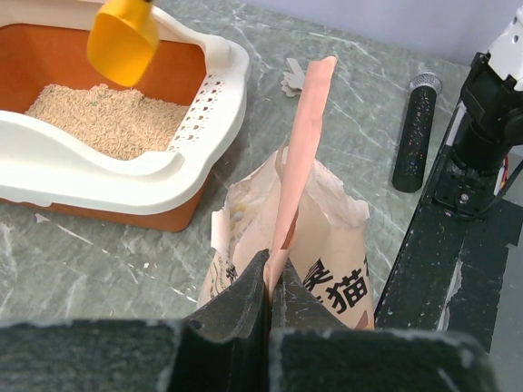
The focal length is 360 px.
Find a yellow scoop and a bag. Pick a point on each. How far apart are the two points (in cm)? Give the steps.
Yellow scoop: pixel (123, 36), depth ≈ 34.4 cm
Bag: pixel (291, 208), depth ≈ 11.6 cm
Offset in the image plane ≈ 24.0 cm
Depth offset = 34.4 − 11.6 = 22.8 cm
Distance = √(offset in the image plane² + depth offset²) = √(24.0² + 22.8²) = 33.1 cm
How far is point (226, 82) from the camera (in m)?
0.427
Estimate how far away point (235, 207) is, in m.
0.212
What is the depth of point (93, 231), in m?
0.437
